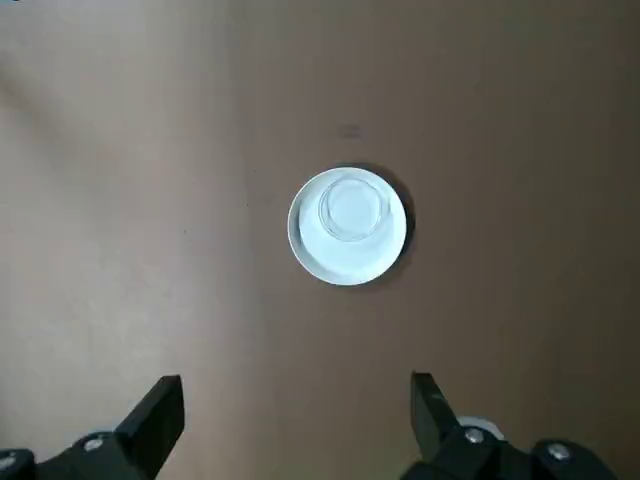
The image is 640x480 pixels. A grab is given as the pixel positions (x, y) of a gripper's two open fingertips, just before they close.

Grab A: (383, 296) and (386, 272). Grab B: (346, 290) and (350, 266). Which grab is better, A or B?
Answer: B

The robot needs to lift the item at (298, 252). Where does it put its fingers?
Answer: [[389, 226], [411, 225]]

